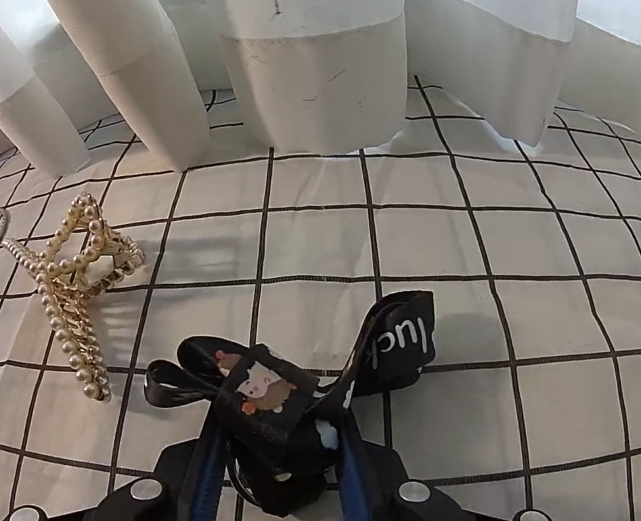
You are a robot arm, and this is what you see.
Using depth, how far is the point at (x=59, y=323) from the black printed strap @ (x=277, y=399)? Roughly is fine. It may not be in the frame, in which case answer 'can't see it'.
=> approx. 9 cm
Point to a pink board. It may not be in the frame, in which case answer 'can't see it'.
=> can't see it
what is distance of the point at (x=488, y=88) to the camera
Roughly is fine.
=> approx. 21 cm
